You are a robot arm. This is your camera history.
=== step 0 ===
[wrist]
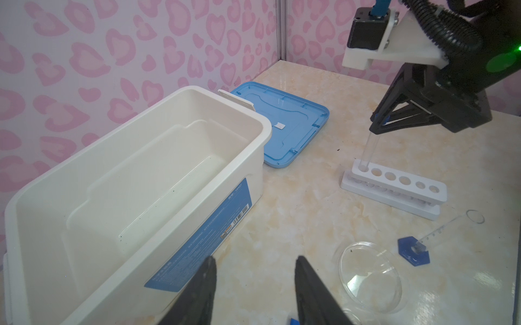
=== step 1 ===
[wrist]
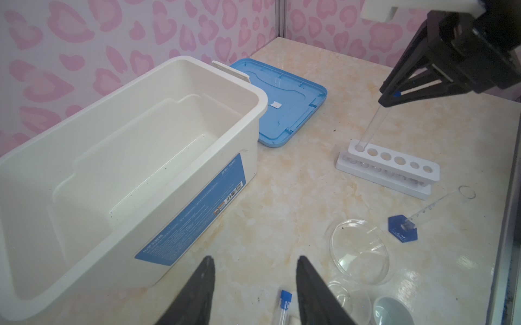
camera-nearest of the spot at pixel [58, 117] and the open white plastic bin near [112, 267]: the open white plastic bin near [112, 267]
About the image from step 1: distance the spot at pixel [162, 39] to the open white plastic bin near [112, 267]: 494 millimeters
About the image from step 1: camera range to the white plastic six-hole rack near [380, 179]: 342 millimeters
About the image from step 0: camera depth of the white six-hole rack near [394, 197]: 334 millimeters
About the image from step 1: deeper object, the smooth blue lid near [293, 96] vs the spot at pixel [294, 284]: the smooth blue lid near [293, 96]
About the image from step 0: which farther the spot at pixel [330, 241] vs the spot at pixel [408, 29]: the spot at pixel [330, 241]
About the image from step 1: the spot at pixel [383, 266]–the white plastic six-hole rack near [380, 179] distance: 140 millimeters
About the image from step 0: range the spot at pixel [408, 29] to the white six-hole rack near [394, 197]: 267 millimeters
